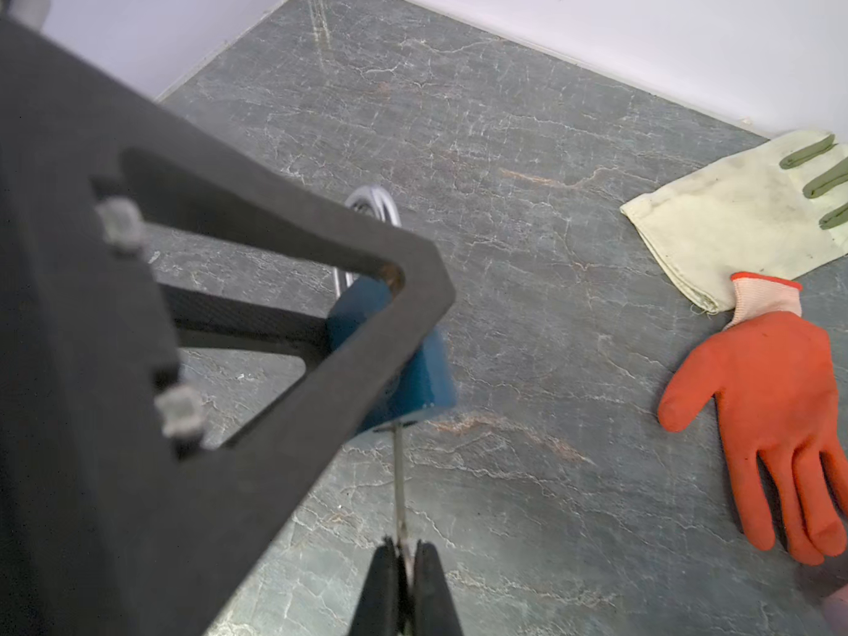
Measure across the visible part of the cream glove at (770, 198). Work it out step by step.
Real size ≈ 13.3 cm
Endpoints: (747, 150), (805, 272)
Size in the image = √((805 - 747)² + (272 - 150)²) = 135 px
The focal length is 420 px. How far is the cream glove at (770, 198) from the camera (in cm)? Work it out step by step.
Distance from the camera = focal length · real size / size in the image = 420 · 13.3 / 135 = 41.4 cm
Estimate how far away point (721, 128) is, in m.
0.46
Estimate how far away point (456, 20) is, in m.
0.56
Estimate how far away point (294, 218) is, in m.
0.07
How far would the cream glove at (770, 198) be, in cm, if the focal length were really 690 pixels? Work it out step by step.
Distance from the camera = focal length · real size / size in the image = 690 · 13.3 / 135 = 68.0 cm
